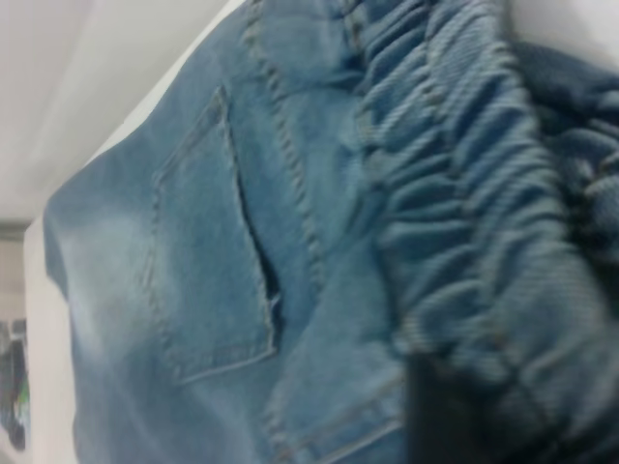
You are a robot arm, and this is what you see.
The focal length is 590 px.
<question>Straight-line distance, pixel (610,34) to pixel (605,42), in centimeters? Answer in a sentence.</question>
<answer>A string stretched from pixel (610,34) to pixel (605,42) would measure 0.2cm.</answer>
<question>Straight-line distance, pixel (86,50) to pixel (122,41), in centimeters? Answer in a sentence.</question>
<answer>A string stretched from pixel (86,50) to pixel (122,41) would measure 3.5cm.</answer>
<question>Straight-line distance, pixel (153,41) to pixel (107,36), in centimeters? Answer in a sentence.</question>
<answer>A string stretched from pixel (153,41) to pixel (107,36) would measure 3.3cm.</answer>
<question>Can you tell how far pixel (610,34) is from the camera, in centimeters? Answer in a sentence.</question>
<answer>The depth of pixel (610,34) is 16.8cm.</answer>
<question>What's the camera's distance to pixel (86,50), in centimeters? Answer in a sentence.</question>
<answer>Pixel (86,50) appears at a camera distance of 46.0cm.</answer>
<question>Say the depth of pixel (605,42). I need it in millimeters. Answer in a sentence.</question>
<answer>Pixel (605,42) sits 169mm from the camera.</answer>
